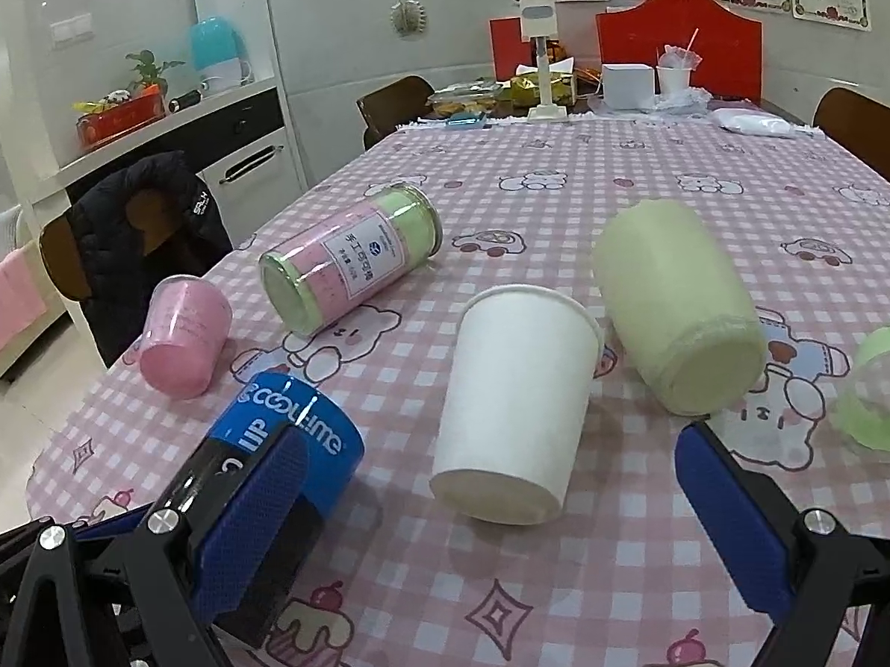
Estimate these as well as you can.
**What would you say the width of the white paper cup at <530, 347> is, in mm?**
57

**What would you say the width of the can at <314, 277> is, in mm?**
64

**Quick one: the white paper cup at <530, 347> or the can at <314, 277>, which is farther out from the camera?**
can

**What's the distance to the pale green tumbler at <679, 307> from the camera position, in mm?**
193

